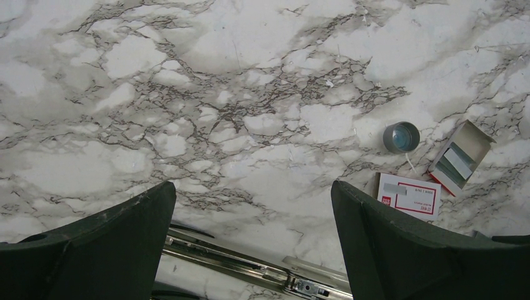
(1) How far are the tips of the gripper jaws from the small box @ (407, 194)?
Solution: 19.9 cm.
